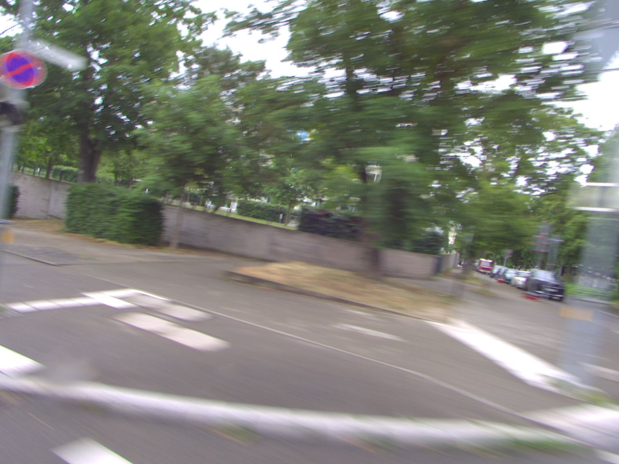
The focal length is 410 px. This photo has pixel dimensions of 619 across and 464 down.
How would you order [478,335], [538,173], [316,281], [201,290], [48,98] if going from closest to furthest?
[478,335] < [201,290] < [316,281] < [48,98] < [538,173]

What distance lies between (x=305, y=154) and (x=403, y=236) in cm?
400

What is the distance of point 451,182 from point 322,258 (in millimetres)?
6513

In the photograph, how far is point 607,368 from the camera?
6.61 m

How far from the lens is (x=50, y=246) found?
1180cm

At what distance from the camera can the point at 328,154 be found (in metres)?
10.7

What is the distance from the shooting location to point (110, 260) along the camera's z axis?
10.4 meters

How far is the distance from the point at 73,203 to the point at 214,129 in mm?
7162

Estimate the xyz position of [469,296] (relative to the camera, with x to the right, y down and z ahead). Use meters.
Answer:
(5.08, 1.97, 13.06)

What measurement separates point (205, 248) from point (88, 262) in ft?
21.6

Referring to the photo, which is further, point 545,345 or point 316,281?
point 316,281

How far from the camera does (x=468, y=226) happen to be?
9372 millimetres

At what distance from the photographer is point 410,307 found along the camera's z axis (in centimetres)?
883

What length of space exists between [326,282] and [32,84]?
6776 mm

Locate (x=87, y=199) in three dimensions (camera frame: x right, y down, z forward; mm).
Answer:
(-8155, -1127, 15007)

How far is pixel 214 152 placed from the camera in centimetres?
1418

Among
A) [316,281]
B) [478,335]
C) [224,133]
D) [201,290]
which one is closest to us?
[478,335]

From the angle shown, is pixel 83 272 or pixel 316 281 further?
pixel 316 281

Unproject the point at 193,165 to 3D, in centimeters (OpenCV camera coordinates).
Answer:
(-395, -218, 1398)

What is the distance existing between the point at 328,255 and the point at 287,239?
159 cm

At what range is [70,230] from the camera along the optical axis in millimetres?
15590

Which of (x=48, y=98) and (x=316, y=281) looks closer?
(x=316, y=281)

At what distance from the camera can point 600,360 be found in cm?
720
